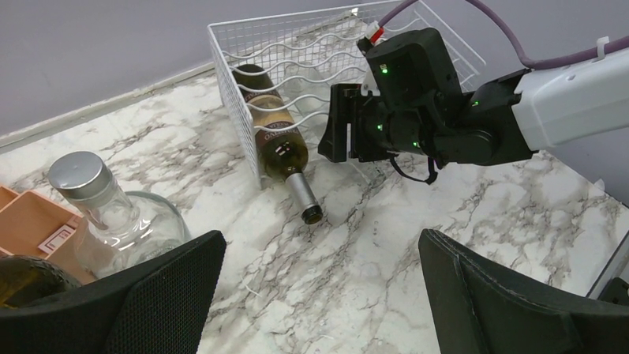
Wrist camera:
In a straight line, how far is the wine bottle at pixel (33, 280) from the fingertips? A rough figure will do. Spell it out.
Eight inches.
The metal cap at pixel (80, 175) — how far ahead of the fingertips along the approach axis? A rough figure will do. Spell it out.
Three inches.
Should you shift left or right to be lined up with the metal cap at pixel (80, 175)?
Left.
